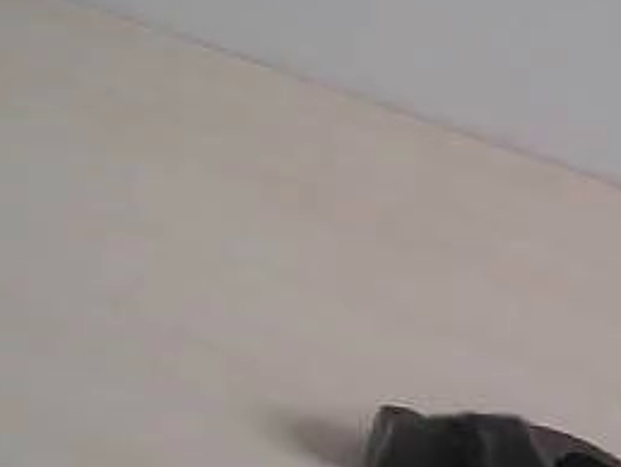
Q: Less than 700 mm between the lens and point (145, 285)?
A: Yes.
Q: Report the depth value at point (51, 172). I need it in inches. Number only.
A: 21.2
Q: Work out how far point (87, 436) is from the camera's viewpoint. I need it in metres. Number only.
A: 0.402
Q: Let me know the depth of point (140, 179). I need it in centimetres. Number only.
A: 55.1
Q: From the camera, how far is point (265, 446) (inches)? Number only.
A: 16.4
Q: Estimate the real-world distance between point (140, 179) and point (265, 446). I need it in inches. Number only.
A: 7.0
